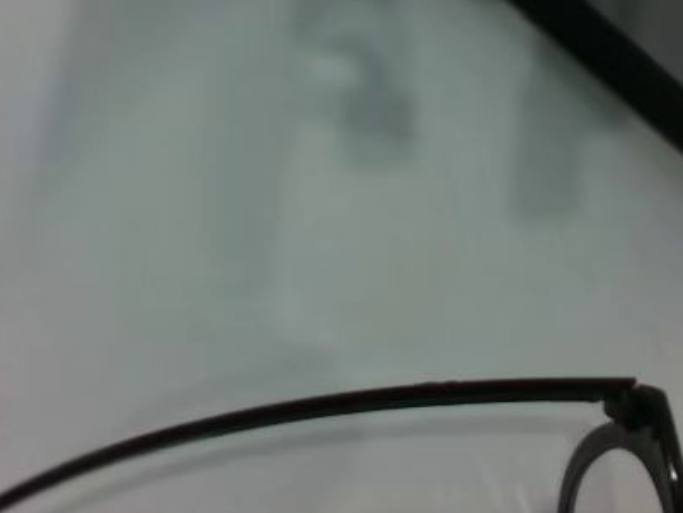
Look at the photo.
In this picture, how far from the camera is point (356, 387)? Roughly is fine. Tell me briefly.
The estimated depth of point (356, 387) from the camera is 21 centimeters.
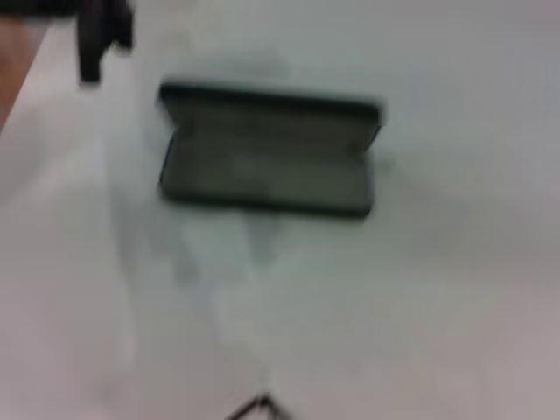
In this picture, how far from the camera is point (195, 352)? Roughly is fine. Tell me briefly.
The estimated depth of point (195, 352) from the camera is 33 centimeters.
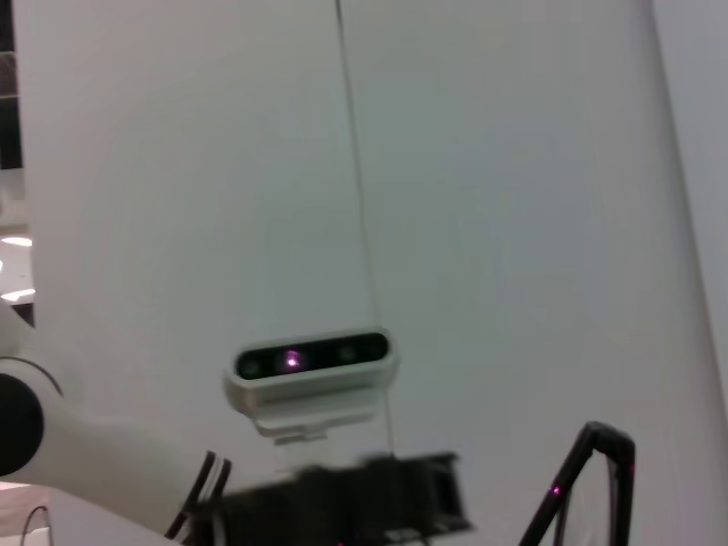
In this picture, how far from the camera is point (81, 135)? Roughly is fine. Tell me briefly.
The estimated depth of point (81, 135) from the camera is 79 centimeters.
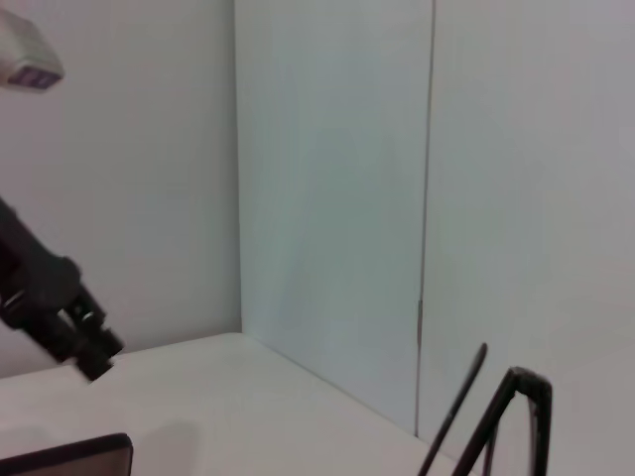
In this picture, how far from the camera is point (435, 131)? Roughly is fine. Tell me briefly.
The estimated depth of point (435, 131) from the camera is 62 centimeters.
